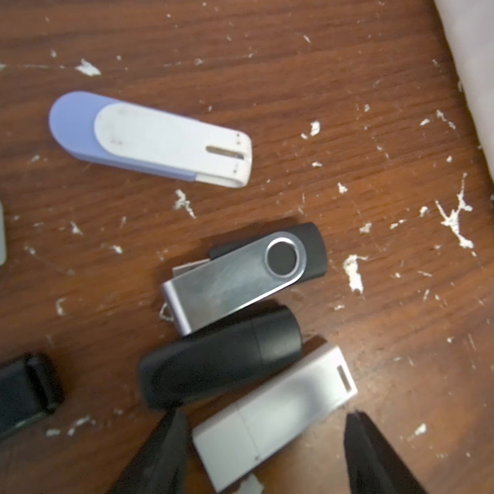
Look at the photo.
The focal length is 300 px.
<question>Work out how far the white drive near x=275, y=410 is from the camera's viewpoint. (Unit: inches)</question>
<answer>approx. 3.9 inches</answer>
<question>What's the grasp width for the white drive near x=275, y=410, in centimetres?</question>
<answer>approx. 2.0 centimetres</answer>
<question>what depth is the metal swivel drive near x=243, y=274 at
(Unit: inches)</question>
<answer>approx. 3.8 inches</answer>
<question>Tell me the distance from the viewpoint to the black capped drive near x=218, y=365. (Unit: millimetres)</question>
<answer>approx. 93 millimetres</answer>
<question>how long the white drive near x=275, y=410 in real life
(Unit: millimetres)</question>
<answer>approx. 55 millimetres</answer>
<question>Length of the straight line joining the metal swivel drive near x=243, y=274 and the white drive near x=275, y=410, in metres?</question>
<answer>approx. 0.043 metres</answer>
